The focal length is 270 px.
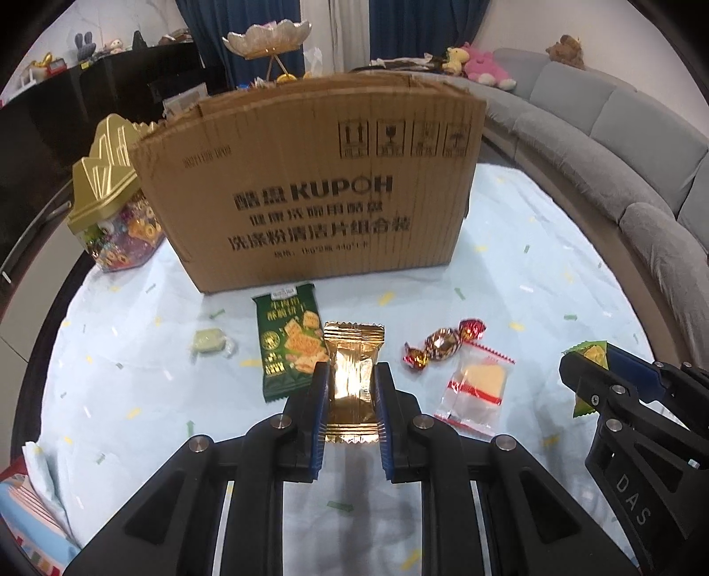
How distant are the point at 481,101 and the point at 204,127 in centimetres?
16.3

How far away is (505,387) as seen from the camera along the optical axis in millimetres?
163

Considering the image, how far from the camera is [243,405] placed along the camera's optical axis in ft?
0.545

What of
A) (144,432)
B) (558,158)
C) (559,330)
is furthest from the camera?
(558,158)

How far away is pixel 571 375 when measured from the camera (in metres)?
0.102

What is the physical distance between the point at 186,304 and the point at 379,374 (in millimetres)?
205

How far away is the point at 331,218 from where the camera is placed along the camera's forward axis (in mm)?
181

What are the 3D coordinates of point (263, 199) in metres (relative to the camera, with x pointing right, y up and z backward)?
(-0.057, 0.066, -0.161)

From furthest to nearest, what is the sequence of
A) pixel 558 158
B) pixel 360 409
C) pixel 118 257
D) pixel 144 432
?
pixel 558 158, pixel 118 257, pixel 144 432, pixel 360 409

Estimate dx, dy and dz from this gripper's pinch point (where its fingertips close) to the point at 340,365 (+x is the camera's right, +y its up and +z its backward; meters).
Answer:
(-0.005, 0.006, 0.010)

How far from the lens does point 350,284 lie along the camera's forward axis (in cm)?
22.7

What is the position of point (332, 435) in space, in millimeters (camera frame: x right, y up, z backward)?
(-8, -58, -107)

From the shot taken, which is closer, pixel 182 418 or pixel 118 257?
pixel 182 418

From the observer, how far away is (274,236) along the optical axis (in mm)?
187

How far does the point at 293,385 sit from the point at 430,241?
0.150 m

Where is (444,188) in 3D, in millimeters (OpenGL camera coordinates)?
(64, 78, -169)

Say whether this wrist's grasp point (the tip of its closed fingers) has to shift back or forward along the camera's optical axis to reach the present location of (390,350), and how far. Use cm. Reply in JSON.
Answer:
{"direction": "forward", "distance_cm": 5.8}

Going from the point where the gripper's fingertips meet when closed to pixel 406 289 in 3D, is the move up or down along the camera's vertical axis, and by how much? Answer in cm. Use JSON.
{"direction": "up", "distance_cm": 4.5}

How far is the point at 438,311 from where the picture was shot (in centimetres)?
20.6

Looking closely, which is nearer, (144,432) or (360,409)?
(360,409)

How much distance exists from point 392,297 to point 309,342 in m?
0.076

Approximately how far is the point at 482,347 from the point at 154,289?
0.315 metres

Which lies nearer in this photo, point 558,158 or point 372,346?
point 372,346

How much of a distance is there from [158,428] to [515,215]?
42.9 centimetres

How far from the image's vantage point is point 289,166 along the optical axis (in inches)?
5.73

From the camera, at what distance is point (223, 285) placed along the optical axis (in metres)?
0.220

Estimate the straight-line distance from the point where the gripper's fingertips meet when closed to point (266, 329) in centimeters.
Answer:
8.8
